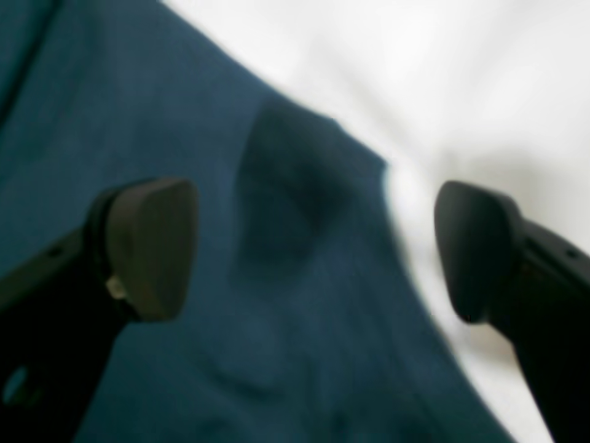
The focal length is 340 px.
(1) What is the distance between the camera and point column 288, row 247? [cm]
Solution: It's 15.5cm away.
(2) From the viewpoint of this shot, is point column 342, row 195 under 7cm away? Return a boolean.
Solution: false
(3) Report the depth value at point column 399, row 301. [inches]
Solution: Somewhere near 5.4in.
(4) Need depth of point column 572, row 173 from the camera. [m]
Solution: Roughly 0.112m from the viewpoint.
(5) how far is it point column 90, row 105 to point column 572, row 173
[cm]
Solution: Roughly 23.8cm.
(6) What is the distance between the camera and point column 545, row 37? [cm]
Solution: 11.6cm from the camera.
